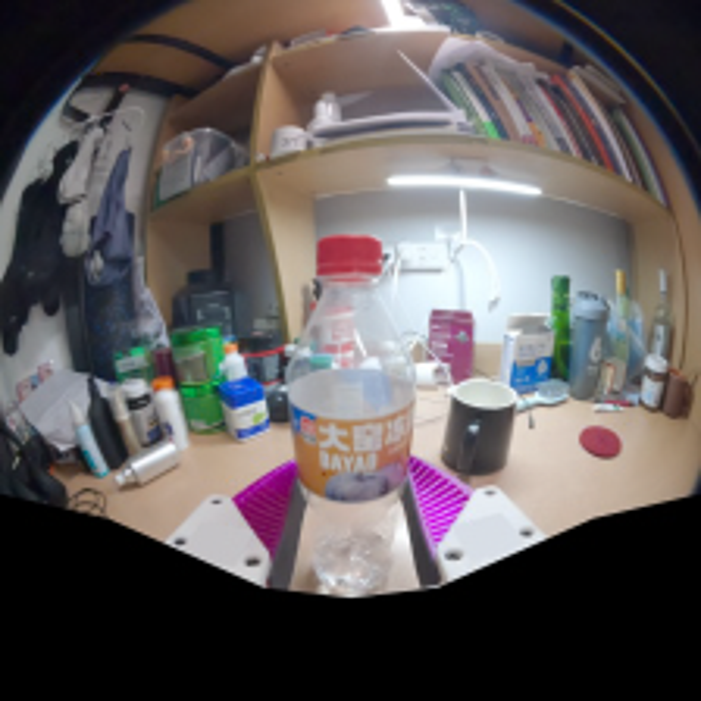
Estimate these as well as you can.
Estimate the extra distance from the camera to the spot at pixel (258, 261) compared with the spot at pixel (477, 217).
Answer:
Roughly 20.2 cm.
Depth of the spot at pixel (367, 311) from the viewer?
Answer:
Roughly 9.8 cm.
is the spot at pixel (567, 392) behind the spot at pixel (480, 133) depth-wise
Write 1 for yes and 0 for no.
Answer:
1
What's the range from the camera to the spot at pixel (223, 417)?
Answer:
Roughly 41.9 cm.
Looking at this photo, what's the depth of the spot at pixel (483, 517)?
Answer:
Roughly 7.2 cm.
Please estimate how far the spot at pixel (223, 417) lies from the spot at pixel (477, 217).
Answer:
Roughly 78.5 cm.
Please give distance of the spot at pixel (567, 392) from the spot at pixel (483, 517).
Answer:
Roughly 58.6 cm.
